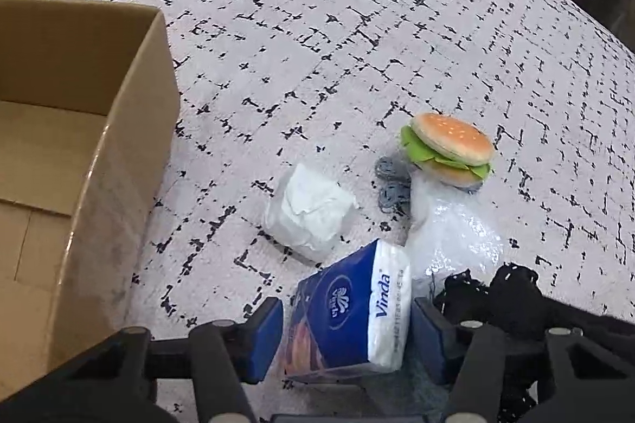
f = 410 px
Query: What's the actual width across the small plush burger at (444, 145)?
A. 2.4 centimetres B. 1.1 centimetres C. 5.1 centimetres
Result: C
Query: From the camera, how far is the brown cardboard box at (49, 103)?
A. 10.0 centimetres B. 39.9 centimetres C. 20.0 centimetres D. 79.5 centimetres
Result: C
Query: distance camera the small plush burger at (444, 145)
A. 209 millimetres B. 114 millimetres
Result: A
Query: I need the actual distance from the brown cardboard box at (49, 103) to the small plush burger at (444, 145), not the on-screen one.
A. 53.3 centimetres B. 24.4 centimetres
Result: B
